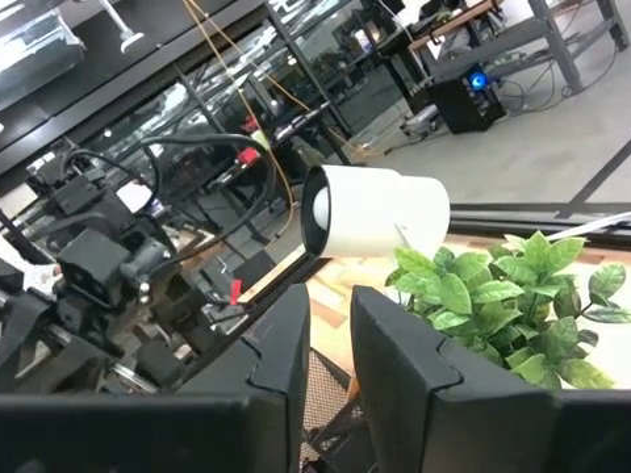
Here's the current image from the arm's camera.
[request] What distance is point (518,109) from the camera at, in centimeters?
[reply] The depth is 335.4 cm.
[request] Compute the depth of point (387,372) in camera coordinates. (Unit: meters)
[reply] Around 0.080 m.
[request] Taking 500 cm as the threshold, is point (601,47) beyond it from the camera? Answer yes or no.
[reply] No.
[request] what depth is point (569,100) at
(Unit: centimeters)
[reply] Somewhere near 296.6 cm.
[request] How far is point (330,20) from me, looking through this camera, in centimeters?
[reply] Around 441.9 cm.
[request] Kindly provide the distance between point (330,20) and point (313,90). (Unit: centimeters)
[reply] Around 71.5 cm.
